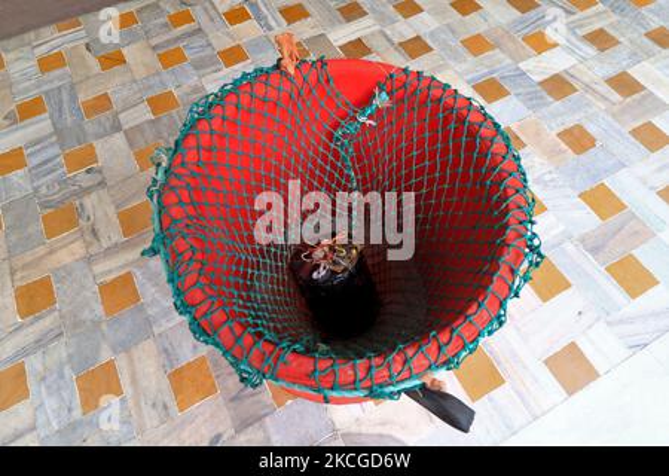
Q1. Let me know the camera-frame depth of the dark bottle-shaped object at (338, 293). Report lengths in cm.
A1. 94.2 cm

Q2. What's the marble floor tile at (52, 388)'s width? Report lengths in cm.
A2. 6.9 cm

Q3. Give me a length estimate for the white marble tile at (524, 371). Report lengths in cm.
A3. 15.0 cm

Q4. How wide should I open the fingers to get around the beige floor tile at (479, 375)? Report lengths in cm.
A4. 7.1 cm

